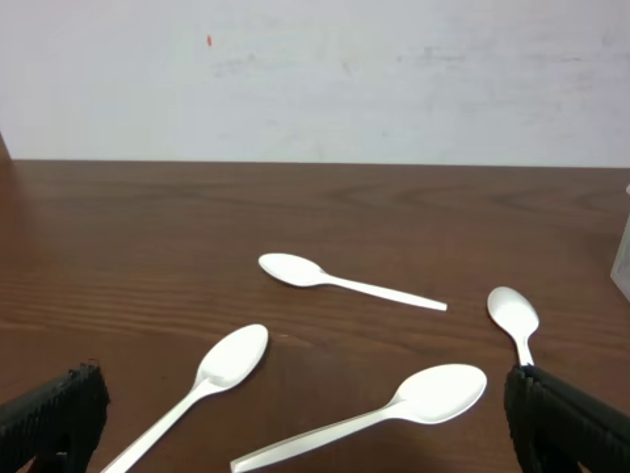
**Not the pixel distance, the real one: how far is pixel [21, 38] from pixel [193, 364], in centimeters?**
About 53.2 cm

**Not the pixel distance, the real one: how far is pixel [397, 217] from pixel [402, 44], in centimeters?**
About 21.3 cm

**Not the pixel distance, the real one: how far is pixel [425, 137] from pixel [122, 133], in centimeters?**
About 43.3 cm

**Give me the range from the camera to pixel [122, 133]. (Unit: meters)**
About 0.615 m

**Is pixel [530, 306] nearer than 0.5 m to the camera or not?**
Yes

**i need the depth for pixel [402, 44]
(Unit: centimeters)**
About 51.6 cm

